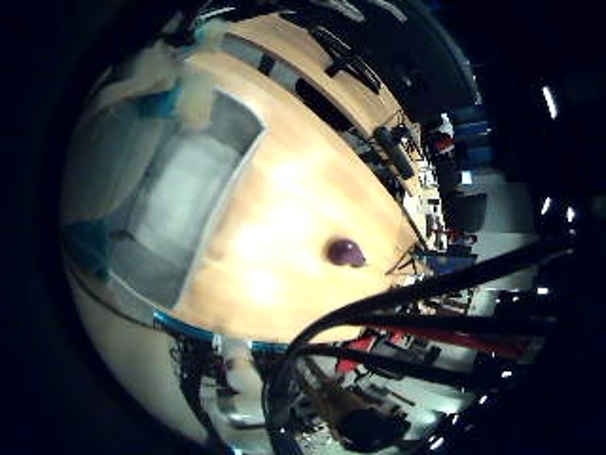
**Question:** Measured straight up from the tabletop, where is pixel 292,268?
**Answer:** 0 millimetres.

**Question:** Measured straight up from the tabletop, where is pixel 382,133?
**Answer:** 110 millimetres.

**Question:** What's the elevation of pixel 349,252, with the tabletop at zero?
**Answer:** 76 millimetres.

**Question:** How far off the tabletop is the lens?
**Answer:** 378 millimetres.

